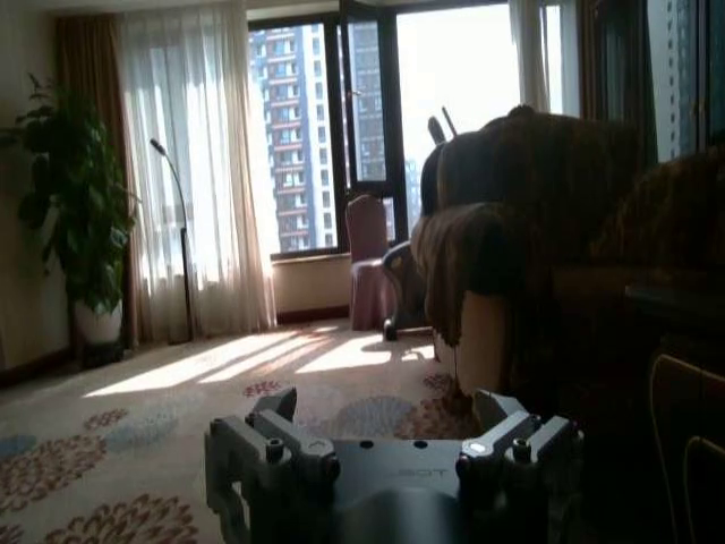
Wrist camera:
| lens-to-spot at x=272, y=141 distance (centimetres) | 370 |
| estimated 3D distance, the spot at x=68, y=401 to the spot at x=232, y=248 (centimetres) | 161 |
| distance from camera to the spot at x=674, y=316 (centimetres) | 66 |
